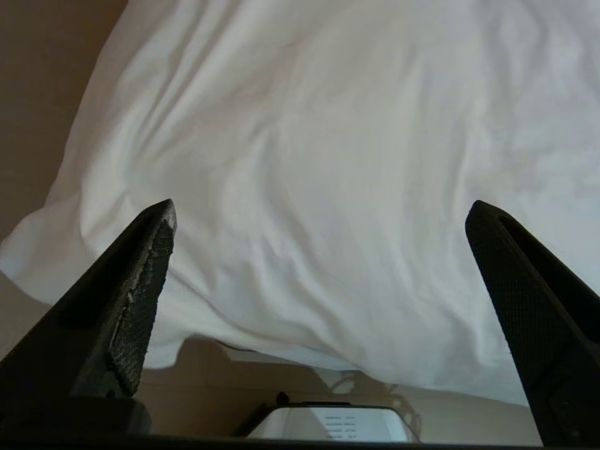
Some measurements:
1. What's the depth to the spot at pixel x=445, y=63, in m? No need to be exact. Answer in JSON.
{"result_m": 0.53}
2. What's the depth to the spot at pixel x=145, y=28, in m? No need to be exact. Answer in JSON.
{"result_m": 0.41}
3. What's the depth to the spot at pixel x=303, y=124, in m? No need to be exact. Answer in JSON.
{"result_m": 0.40}
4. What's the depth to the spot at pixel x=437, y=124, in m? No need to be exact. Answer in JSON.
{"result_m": 0.49}
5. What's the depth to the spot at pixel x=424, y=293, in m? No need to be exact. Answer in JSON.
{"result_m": 0.44}
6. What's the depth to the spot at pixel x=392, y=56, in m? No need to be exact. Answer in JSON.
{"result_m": 0.49}
